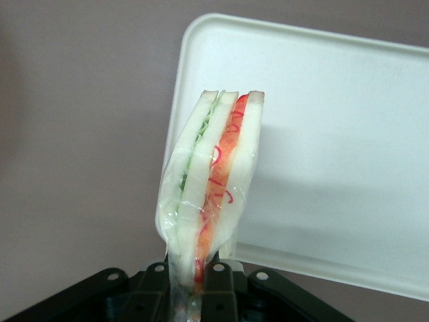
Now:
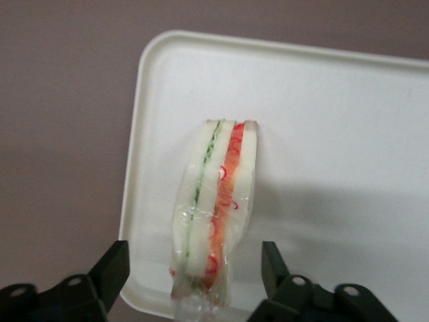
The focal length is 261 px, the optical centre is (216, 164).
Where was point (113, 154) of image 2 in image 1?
[156, 117]
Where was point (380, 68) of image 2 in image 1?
[377, 50]
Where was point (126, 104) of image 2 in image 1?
[168, 74]
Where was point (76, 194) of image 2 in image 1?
[123, 151]
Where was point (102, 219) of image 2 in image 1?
[145, 171]
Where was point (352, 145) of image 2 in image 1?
[352, 111]
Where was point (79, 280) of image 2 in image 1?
on the gripper
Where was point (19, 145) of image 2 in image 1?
[73, 108]
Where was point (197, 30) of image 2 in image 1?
[231, 14]
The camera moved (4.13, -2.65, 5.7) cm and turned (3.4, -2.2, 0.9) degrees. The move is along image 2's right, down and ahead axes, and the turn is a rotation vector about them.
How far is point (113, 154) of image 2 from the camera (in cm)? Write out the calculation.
Match in image 1: (156, 117)
Lens distortion: small
With the camera's turn undone = (156, 117) rotated by (-3.4, 2.2, -0.9) degrees = (166, 134)
Shift in x = 166 - 113 = 53 px
Pixels from centre = 166 - 216 = -50 px
Depth = (focal length × move right - pixels from centre × move ahead) / shift = (261 × 4.13 - (-50) × 5.7) / 53 = (1077.93 - (-285)) / 53 = 1362.93 / 53 = 25.7 cm
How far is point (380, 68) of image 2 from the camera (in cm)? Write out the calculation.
Match in image 1: (377, 50)
Lens distortion: small
With the camera's turn undone = (377, 50) rotated by (-3.4, 2.2, -0.9) degrees = (385, 63)
Shift in x = 385 - 380 = 5 px, too small to triangulate
Depth by eye ≈ 21.3 cm
